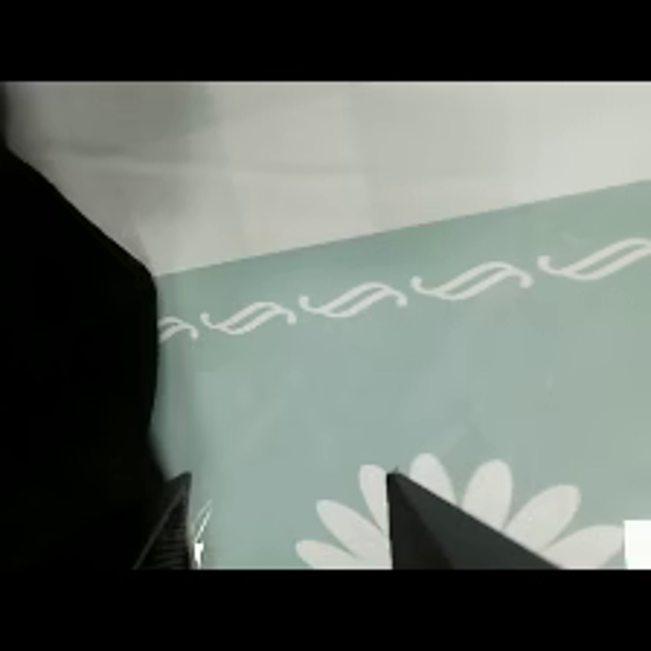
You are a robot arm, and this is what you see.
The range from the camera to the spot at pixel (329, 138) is 204 mm.
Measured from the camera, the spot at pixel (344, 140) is 203 mm away.
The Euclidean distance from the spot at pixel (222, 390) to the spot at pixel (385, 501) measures 74 mm.
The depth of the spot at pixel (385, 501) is 249 mm.
